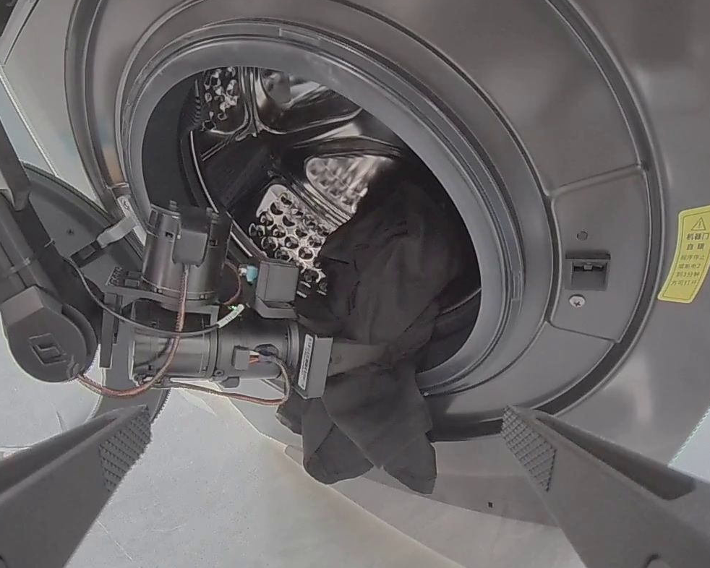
Q1. Please report the distance between the lens and the point at (628, 368). Answer in a sentence.
A1. Looking through the camera, the point at (628, 368) is about 0.194m away.

Q2. What is the distance between the point at (161, 532) and the point at (324, 76), measured point to point? Answer in a sentence.
A2. In the real scene, the point at (161, 532) and the point at (324, 76) are separated by 0.766m, point to point.

Q3. Depth reading at the point at (510, 315)? Answer in a sentence.
A3. In camera coordinates, the point at (510, 315) has a depth of 0.211m.

Q4. Would you say the point at (252, 472) sits under 0.3m away from the camera?
A4. no

